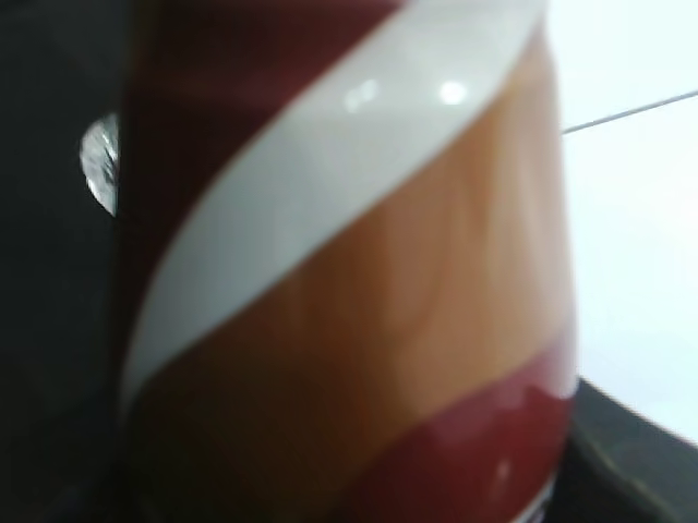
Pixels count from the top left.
What's the straight distance from pixel (72, 174) over to pixel (591, 81)?
(A) 12cm
(B) 18cm
(C) 27cm
Answer: C
Tell me how far it is between pixel (49, 190) and pixel (664, 224).
(A) 13cm
(B) 8cm
(C) 32cm
(D) 20cm
Answer: C
Pixel (579, 60) to pixel (612, 32), how far?
(A) 2cm
(B) 9cm
(C) 4cm
(D) 6cm
Answer: A
distance from camera to pixel (612, 32)?
(A) 60cm
(B) 29cm
Answer: B
What is the depth value of pixel (579, 60)?
(A) 54cm
(B) 30cm
Answer: B
